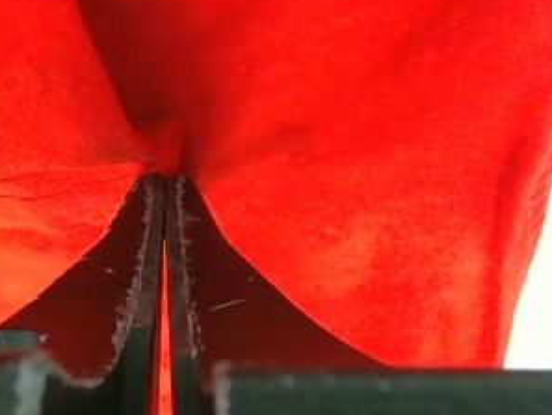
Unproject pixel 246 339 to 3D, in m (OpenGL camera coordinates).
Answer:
(-0.003, -0.013, -0.074)

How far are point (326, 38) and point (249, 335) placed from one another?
0.07m

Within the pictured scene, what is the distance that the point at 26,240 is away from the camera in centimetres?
17.7

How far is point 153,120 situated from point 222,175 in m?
0.02

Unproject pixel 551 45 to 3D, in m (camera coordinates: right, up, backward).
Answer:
(0.043, 0.026, -0.118)

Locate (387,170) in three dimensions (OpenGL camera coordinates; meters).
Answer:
(0.021, 0.008, -0.141)

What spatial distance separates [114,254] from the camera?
4.09 inches

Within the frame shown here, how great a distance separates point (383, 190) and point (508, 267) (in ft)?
0.11

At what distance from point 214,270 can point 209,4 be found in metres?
0.05

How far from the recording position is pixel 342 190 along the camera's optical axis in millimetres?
146

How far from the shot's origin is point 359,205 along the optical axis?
0.15 meters

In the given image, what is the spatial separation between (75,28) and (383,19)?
5.6 centimetres

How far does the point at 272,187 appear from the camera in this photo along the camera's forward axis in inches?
5.84

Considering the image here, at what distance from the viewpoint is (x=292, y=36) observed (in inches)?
4.92

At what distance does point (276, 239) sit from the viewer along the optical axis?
0.521ft

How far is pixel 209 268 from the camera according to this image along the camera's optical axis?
9.6 centimetres

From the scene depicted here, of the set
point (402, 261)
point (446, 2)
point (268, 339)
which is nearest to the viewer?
point (268, 339)

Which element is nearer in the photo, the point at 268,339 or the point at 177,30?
the point at 268,339

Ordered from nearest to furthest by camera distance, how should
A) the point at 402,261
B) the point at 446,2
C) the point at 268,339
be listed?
the point at 268,339 < the point at 446,2 < the point at 402,261

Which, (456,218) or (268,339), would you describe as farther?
(456,218)

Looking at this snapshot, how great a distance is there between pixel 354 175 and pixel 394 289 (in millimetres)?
36

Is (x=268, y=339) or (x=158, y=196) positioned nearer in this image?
(x=268, y=339)

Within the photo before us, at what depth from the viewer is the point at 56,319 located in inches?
3.10
